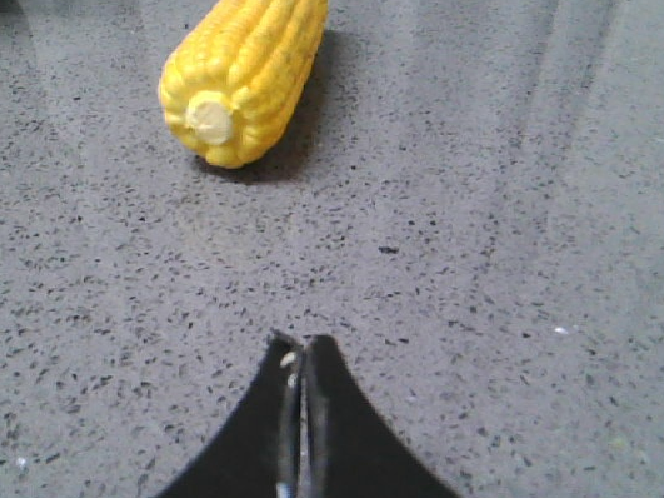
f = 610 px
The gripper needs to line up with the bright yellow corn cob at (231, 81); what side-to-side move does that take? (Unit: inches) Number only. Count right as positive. -0.9
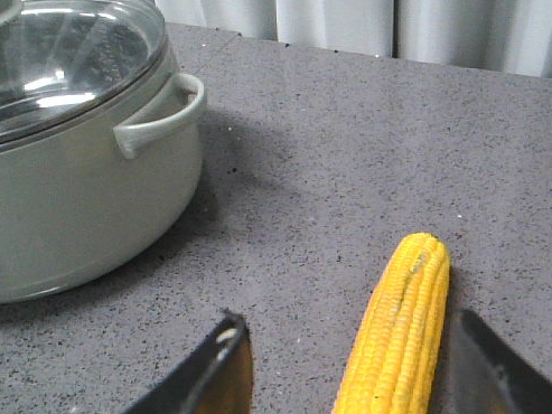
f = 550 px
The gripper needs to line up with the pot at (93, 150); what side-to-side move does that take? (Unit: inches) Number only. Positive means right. -5.9
